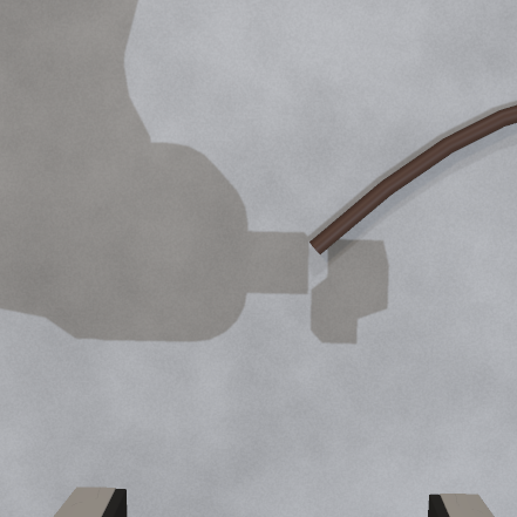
jaws-to-spot at pixel (332, 184) translation - Right: 1.7 centimetres, up: 6.8 centimetres, forward: 7.9 centimetres.
vertical aim offset for the spot at pixel (433, 143), gripper frame - Up: 8.1 centimetres.
the spot at pixel (403, 413) lateral side relative to the gripper - Right.
the spot at pixel (403, 413) approach depth from the gripper tips - 7.6 centimetres.
